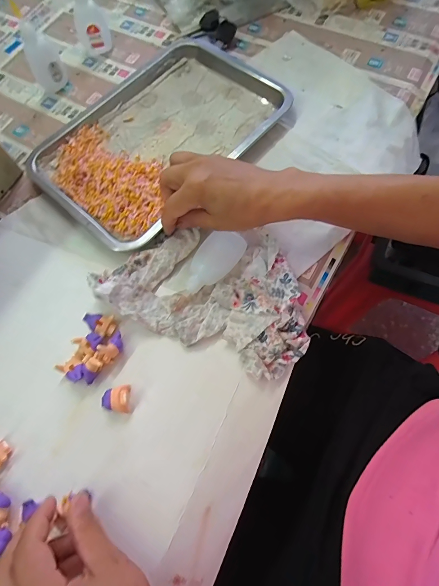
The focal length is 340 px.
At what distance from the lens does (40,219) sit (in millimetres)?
410

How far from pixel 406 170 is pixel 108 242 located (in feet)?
1.220

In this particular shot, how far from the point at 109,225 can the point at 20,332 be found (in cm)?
15.4

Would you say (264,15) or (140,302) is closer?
(140,302)

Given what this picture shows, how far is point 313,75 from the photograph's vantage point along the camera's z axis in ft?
1.519

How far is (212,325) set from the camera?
0.339 meters

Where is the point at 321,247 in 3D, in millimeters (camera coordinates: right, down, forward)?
(114, -51, 373)

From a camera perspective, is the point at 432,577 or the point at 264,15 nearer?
the point at 432,577

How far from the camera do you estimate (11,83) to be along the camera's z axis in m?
0.501

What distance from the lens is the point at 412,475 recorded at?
298 mm

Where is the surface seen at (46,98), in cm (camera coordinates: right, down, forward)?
(-25.2, -28.3, 48.7)

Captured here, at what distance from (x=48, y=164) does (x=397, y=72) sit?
483mm

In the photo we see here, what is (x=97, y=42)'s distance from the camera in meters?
0.503

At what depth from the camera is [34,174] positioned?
1.337ft

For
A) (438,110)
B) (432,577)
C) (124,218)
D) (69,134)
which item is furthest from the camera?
(438,110)

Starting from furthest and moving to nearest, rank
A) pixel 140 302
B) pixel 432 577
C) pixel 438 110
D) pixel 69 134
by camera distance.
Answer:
pixel 438 110 → pixel 69 134 → pixel 140 302 → pixel 432 577

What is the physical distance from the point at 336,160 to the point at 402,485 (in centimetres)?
35.2

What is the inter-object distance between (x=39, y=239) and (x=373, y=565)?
46.1cm

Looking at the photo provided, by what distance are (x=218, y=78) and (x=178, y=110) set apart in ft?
0.256

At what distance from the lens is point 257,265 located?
0.364 m

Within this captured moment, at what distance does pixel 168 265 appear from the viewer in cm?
36.5

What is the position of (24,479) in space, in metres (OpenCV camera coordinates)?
(-0.176, 0.168, 0.303)
